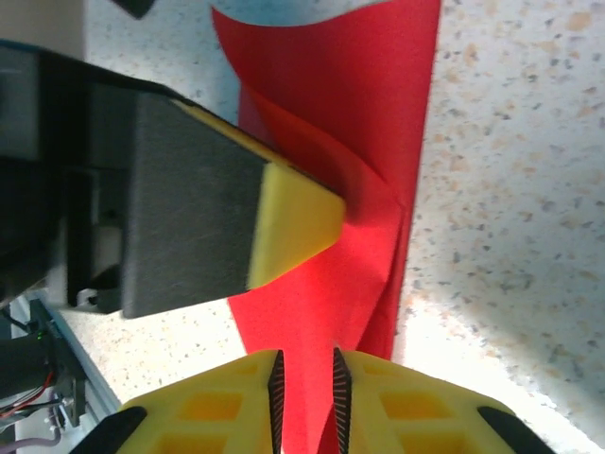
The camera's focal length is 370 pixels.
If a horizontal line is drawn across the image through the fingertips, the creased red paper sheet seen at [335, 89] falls above it.
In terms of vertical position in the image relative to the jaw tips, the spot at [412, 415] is further down.
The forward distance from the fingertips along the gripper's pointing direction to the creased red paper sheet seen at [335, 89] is 7 centimetres.
